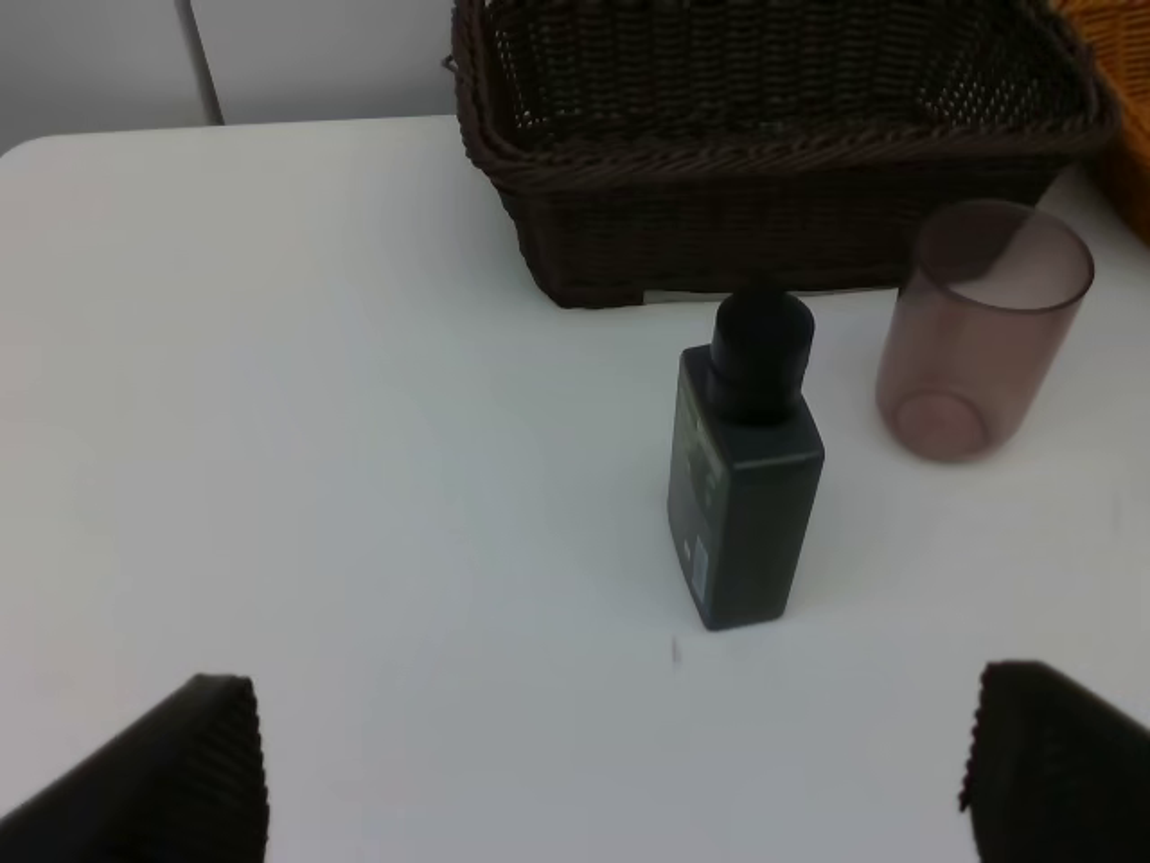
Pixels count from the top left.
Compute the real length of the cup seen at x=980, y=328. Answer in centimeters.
My estimate is 11.2cm.

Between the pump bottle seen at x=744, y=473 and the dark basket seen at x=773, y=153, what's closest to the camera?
the pump bottle

